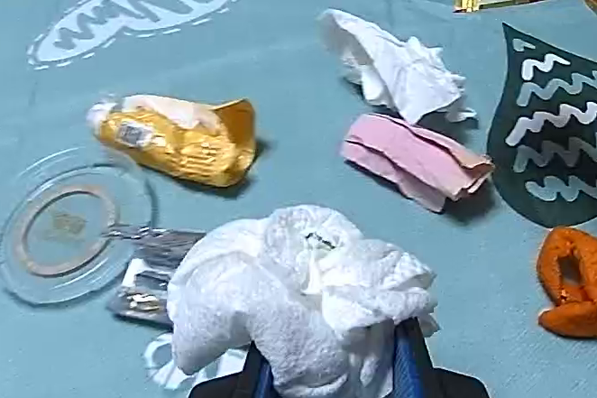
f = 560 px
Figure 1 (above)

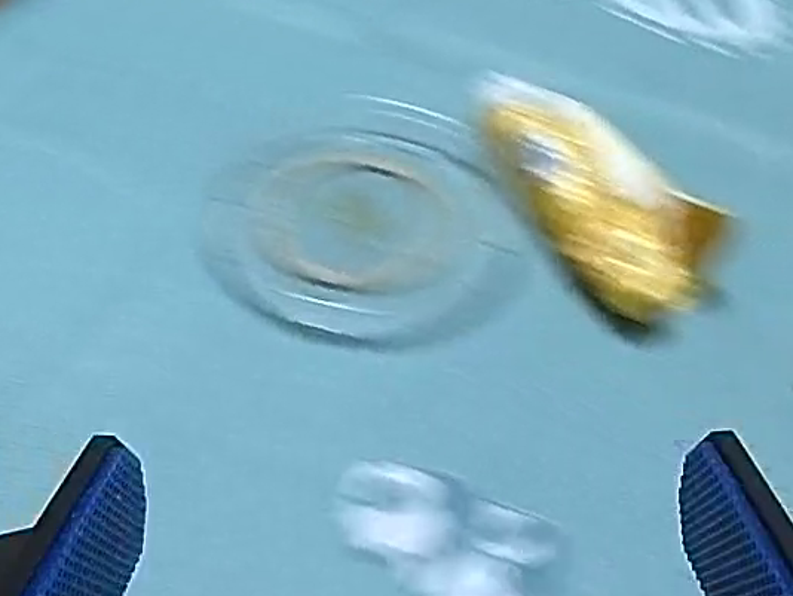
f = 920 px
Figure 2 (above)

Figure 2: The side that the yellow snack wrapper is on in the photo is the right.
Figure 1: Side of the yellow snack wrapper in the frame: left.
